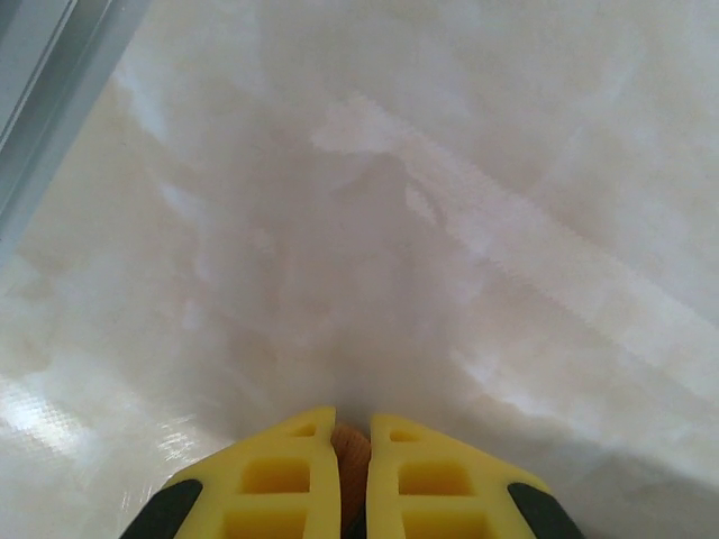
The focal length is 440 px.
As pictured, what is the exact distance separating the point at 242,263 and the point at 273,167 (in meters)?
0.020

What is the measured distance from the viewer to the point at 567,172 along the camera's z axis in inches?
3.53

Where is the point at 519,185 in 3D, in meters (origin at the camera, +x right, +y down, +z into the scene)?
(0.034, -0.018, 0.090)

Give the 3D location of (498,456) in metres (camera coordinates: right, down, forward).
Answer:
(0.033, 0.041, 0.099)

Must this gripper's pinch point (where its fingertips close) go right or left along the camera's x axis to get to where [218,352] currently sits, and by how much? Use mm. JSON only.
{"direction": "left", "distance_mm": 29}

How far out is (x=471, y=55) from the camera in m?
0.085

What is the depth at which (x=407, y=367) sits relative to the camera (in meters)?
0.094

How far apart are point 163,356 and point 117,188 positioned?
0.035 meters

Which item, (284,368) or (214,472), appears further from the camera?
(284,368)

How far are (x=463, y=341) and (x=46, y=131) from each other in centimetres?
9.5

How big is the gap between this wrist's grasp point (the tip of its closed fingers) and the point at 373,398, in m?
0.008

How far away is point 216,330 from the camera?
9.1 centimetres

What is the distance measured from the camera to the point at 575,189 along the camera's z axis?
0.090 meters

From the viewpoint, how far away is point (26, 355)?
90mm

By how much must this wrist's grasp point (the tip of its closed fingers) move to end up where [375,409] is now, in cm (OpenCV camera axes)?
(0.4, -0.5, 0.2)

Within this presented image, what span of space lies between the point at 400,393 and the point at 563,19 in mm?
82

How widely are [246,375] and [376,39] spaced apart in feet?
0.237

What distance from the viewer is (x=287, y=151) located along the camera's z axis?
0.087m

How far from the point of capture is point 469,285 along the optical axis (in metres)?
0.092

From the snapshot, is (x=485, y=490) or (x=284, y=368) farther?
(x=284, y=368)

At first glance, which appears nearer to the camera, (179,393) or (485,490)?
(485,490)

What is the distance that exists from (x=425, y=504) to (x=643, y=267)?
0.071 m

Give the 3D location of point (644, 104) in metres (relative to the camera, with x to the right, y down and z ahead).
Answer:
(0.059, -0.034, 0.088)

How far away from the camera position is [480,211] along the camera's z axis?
0.090 m
